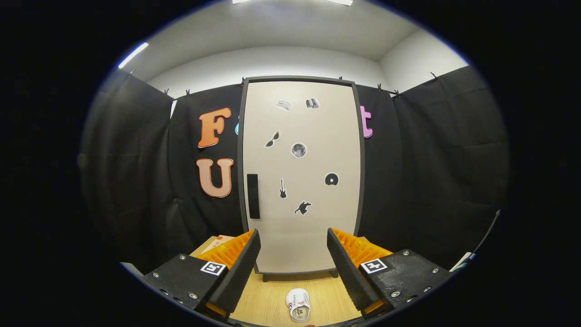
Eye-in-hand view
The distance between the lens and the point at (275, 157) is 0.402 m.
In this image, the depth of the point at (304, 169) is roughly 0.409 m.
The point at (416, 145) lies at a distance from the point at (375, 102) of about 0.535 m.
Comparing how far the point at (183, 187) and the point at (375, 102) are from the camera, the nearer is the point at (183, 187).
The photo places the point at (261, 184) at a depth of 0.403 m.
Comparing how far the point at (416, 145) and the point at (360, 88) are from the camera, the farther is the point at (360, 88).
